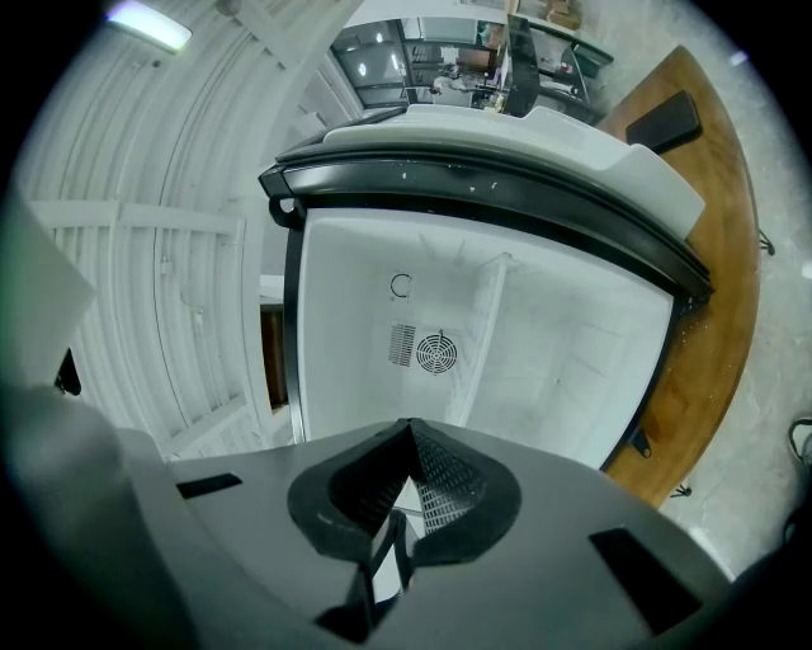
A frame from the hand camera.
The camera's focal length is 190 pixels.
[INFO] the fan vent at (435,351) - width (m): 0.080
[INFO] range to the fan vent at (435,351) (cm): 36.8
